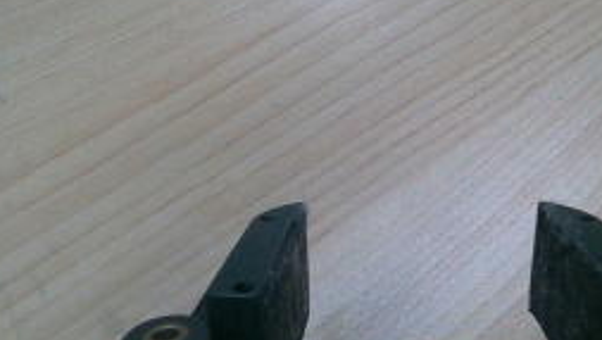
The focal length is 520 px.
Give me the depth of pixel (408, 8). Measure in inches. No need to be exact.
I'd estimate 8 inches.
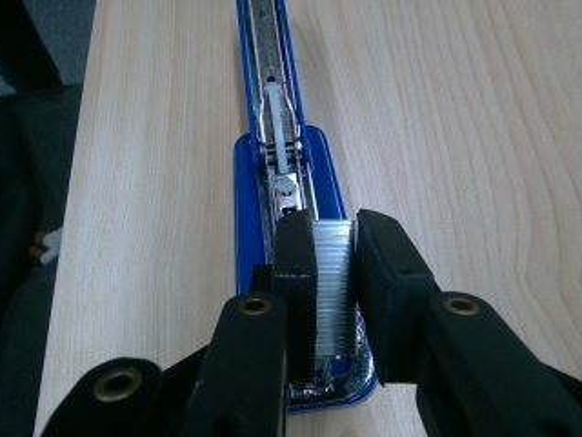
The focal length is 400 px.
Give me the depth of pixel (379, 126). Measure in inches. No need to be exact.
I'd estimate 8 inches.
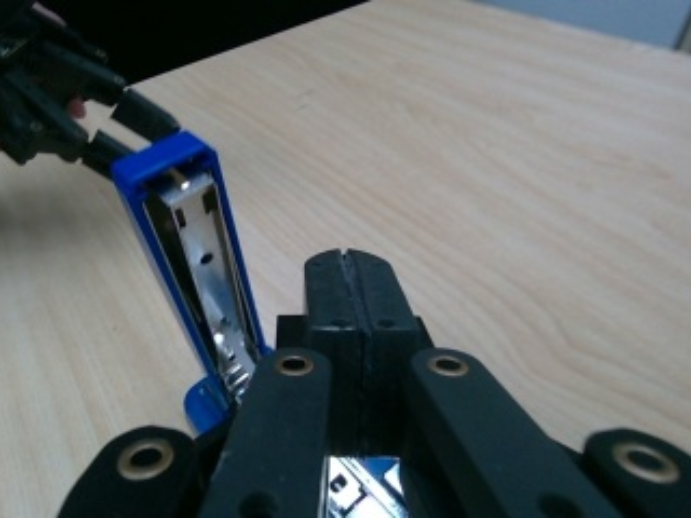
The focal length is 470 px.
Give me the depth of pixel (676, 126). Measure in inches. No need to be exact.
I'd estimate 14 inches.
